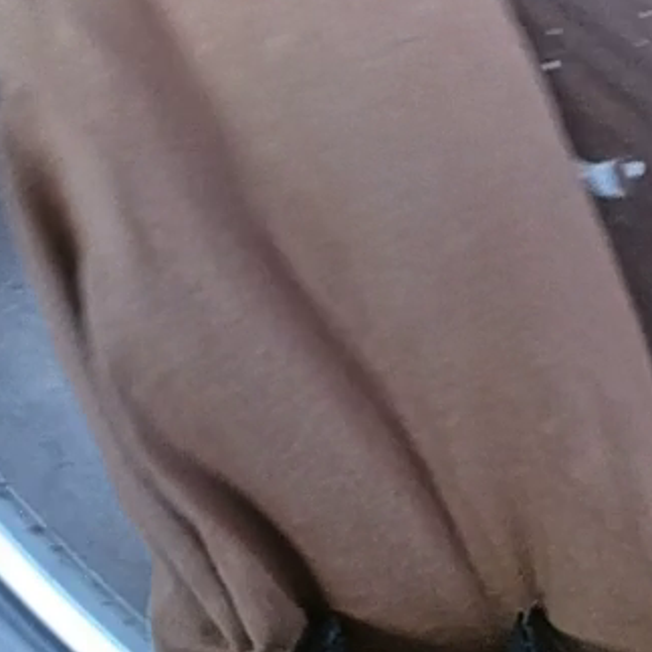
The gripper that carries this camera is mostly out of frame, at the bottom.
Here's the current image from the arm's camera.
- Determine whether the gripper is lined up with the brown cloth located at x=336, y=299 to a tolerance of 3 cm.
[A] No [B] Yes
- [A]
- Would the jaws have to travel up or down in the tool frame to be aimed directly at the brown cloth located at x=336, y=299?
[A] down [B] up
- [B]
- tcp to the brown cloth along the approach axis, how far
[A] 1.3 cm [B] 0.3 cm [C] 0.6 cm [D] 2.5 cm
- [D]
